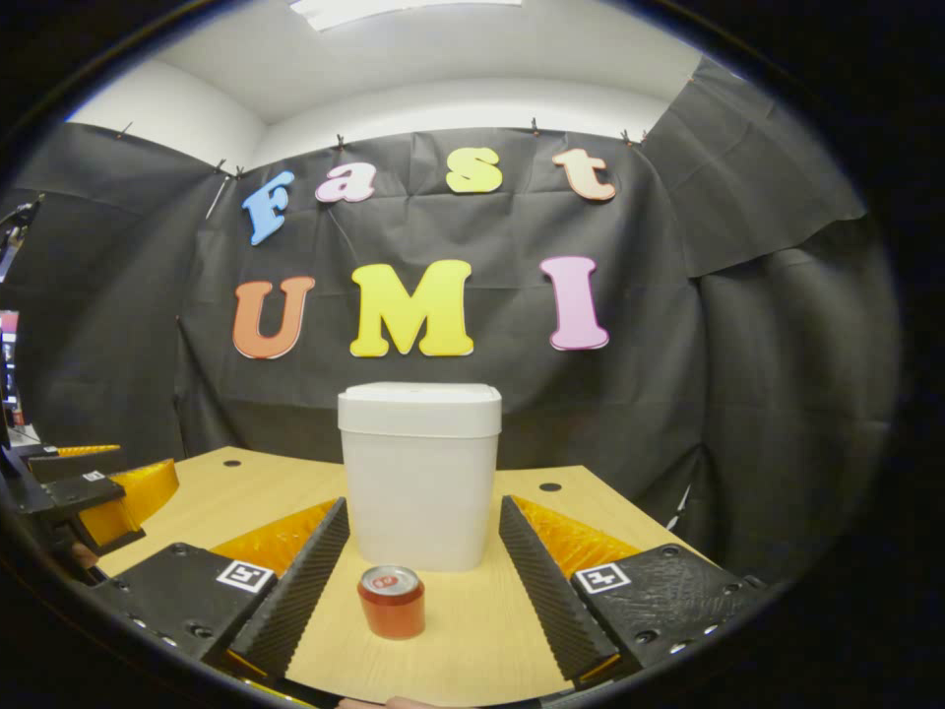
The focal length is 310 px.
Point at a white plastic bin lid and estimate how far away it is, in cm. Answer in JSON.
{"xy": [389, 407], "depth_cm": 36.4}
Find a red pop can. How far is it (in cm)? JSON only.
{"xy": [393, 592], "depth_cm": 24.1}
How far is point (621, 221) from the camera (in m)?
0.74
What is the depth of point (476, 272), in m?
0.87
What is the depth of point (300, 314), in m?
0.93
